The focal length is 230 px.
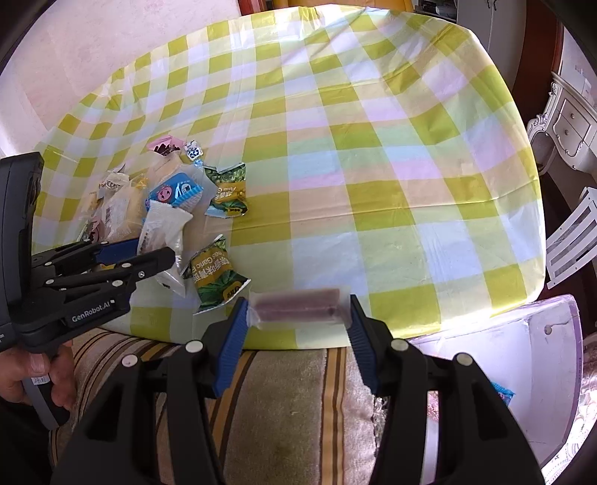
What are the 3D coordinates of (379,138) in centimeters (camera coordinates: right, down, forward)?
(10.0, -13.2, 24.7)

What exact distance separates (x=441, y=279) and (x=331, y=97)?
0.300 m

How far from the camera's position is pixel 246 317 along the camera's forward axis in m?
0.110

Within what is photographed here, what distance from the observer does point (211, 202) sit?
0.740ft

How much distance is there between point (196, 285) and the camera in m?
0.167

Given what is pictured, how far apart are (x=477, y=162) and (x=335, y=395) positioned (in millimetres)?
280

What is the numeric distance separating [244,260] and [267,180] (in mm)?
94

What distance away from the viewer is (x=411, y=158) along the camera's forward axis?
226mm

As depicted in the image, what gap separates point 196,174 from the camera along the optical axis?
0.219m

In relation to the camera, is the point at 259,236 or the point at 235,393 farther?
the point at 259,236

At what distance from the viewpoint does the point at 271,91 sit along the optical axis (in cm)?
34.3

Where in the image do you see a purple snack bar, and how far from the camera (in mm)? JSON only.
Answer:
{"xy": [296, 304], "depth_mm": 114}

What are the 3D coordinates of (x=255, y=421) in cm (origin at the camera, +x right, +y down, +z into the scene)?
(-2.5, 10.2, 10.3)

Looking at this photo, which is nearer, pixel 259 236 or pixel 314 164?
pixel 259 236

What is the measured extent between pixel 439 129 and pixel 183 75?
0.549 m

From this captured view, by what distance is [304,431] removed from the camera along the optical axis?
0.101 meters

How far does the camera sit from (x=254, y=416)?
4.16 inches

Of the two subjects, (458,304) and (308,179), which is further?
(308,179)
